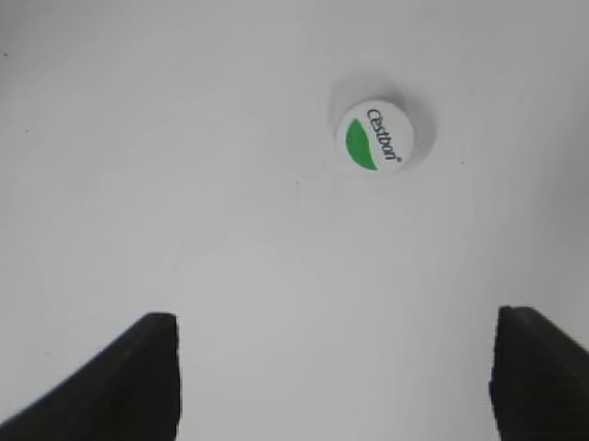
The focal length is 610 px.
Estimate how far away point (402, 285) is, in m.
0.252
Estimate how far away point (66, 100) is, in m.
0.239
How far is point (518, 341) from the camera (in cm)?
10.6
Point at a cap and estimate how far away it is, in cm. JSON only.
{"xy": [377, 136], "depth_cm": 22.6}
